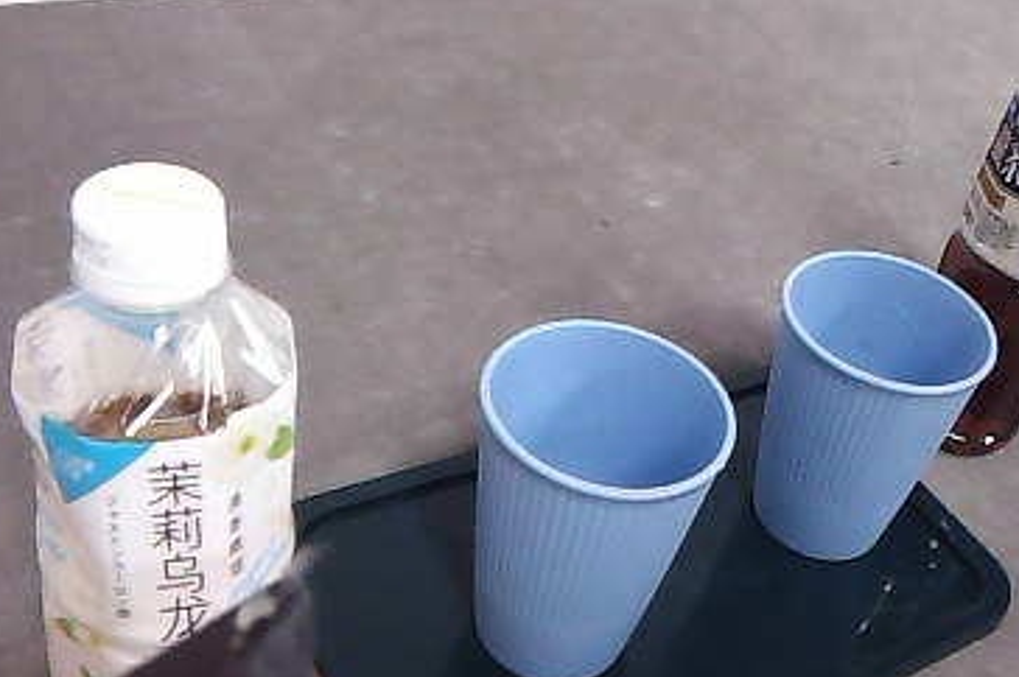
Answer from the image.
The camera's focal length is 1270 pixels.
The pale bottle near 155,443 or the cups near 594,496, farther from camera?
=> The cups
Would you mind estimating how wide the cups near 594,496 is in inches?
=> About 3 inches
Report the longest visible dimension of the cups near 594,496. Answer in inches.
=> About 5 inches
